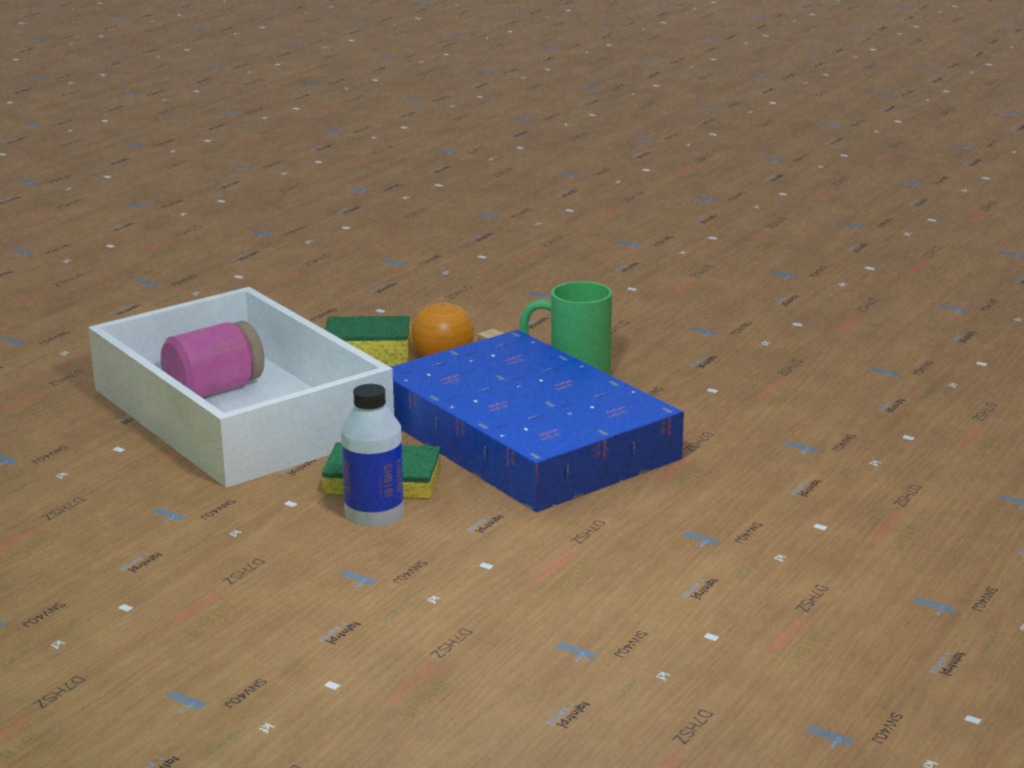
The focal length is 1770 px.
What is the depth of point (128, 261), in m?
2.35
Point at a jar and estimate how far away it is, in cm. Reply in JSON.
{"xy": [214, 357], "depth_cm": 191.2}
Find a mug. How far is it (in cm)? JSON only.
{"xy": [578, 321], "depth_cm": 193.1}
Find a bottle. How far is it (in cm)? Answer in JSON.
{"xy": [372, 460], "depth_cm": 165.2}
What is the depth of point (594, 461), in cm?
172.8
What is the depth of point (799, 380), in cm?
198.4
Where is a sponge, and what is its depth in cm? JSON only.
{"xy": [375, 336], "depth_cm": 200.8}
